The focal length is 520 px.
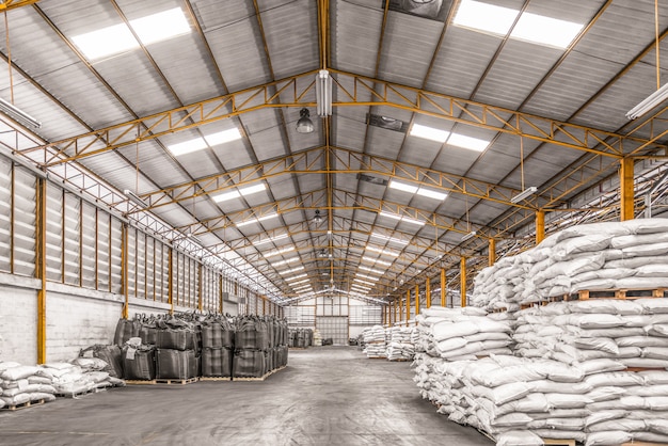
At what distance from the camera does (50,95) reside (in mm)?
10133

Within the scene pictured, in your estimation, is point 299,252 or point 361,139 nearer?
point 361,139

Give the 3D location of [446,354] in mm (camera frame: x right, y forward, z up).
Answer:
(1752, 8055, -2051)

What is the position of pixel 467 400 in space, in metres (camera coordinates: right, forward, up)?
(1.74, 6.74, -2.31)

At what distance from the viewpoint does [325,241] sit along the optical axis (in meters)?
30.5

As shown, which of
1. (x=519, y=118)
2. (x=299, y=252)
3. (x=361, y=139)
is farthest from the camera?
(x=299, y=252)

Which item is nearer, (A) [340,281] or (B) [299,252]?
(B) [299,252]

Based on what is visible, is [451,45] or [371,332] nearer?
[451,45]

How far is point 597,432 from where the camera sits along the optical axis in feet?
18.0

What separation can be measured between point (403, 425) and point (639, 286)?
139 inches

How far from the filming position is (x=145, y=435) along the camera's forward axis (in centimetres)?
667

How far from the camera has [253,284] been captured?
122 feet

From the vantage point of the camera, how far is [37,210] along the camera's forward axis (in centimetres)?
1204

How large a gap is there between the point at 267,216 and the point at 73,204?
8979mm

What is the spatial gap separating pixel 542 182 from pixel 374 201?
7.51m

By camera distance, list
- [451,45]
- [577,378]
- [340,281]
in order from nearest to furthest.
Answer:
[577,378]
[451,45]
[340,281]

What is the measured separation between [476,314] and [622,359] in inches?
155

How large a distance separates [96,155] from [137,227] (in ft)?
17.0

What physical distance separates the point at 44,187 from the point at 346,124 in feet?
25.7

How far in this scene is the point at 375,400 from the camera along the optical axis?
9852 millimetres

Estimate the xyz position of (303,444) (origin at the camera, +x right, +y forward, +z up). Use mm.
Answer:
(-360, 6121, -2618)

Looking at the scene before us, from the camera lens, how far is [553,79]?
33.3 ft

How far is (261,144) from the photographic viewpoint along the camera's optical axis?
15.3 meters
